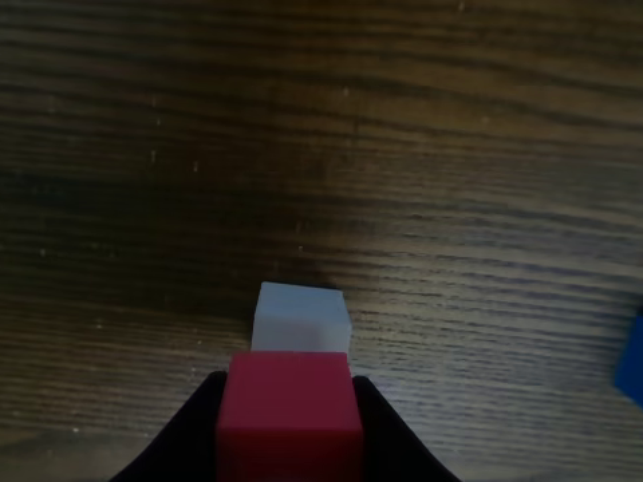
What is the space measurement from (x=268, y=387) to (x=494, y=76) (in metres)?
0.108

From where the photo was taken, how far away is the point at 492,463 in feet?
0.517

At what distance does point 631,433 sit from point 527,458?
0.036 m

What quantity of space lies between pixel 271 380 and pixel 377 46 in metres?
0.096

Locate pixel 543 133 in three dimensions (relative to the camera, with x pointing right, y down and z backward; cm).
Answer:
(6.5, -3.2, -13.4)

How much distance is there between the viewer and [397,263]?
5.49 inches

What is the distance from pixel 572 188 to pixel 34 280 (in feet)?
0.564

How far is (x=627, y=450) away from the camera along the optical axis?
159 millimetres

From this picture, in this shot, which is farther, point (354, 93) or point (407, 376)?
point (407, 376)

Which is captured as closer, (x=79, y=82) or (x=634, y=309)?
(x=79, y=82)

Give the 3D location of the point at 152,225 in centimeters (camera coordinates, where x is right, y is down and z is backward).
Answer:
(-5.3, -0.5, -13.2)

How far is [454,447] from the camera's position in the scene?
0.510 ft

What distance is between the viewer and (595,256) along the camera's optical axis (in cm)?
14.3

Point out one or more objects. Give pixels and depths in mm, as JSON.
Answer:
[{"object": "pale grey cube", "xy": [303, 319], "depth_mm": 113}, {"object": "red cube", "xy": [287, 418], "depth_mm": 73}]

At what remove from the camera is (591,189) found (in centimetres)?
13.8

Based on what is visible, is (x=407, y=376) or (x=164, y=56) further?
(x=407, y=376)

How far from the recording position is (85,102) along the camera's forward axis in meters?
0.123

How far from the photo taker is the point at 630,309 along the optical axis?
148mm
